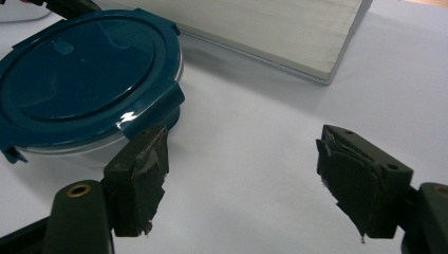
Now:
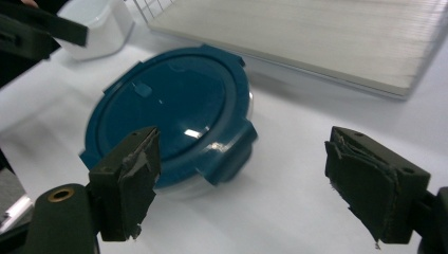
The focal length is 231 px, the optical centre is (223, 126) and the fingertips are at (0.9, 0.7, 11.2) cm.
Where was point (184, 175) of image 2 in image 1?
[102, 134]
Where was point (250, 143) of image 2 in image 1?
[178, 105]
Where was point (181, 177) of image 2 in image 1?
[97, 135]
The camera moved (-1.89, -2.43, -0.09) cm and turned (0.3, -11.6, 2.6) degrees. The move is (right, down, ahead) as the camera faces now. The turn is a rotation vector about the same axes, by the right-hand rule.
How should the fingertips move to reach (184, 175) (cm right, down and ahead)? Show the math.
In image 1: (102, 134)
Lens distortion: small
Corrected for the turn = (102, 134) rotated by (-0.3, 11.6, -2.6) degrees = (157, 139)
Shift in y = 139 - 175 = -36 px
Pixels from centre = 139 - 126 = 13 px
Depth = (focal length * move down - pixels from centre * move ahead) / shift = (231 * (-2.43) - 13 * (-0.09)) / (-36) = (-561.33 - (-1.17)) / (-36) = -560.16 / (-36) = 15.6 cm
Right of the camera = (x - centre x) * depth / focal length = (184 - 223) * 15.6 / 231 = -2.6 cm
Down from the camera = (y - centre y) * depth / focal length = (175 - 126) * 15.6 / 231 = 3.3 cm
From the fingertips = (right, down, depth) - fingertips = (-2.6, 3.3, 15.6) - (0.9, 0.7, 11.2) = (-3.5, 2.6, 4.4) cm
Between the fingers? no
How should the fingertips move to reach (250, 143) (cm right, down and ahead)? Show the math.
In image 1: (178, 105)
Lens distortion: small
Corrected for the turn = (178, 105) rotated by (-0.3, 11.6, -2.6) degrees = (224, 108)
Shift in y = 108 - 143 = -35 px
Pixels from centre = 108 - 126 = -18 px
Depth = (focal length * move down - pixels from centre * move ahead) / shift = (231 * (-2.43) - (-18) * (-0.09)) / (-35) = (-561.33 - 1.62) / (-35) = -562.95 / (-35) = 16.1 cm
Right of the camera = (x - centre x) * depth / focal length = (250 - 223) * 16.1 / 231 = 1.9 cm
Down from the camera = (y - centre y) * depth / focal length = (143 - 126) * 16.1 / 231 = 1.2 cm
From the fingertips = (right, down, depth) - fingertips = (1.9, 1.2, 16.1) - (0.9, 0.7, 11.2) = (1.0, 0.5, 4.9) cm
Between the fingers? no
